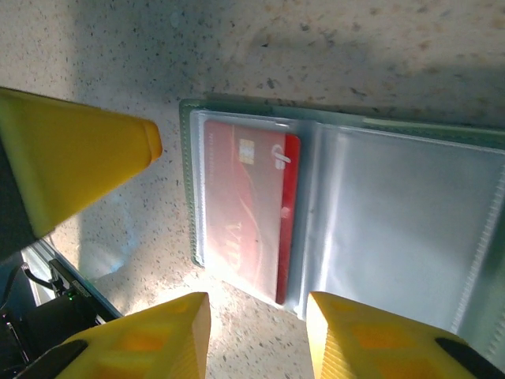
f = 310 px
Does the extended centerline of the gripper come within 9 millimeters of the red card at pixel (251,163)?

no

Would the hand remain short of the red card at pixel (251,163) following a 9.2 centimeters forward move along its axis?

no

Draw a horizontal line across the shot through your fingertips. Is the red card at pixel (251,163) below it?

no

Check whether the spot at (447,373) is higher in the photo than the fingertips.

no

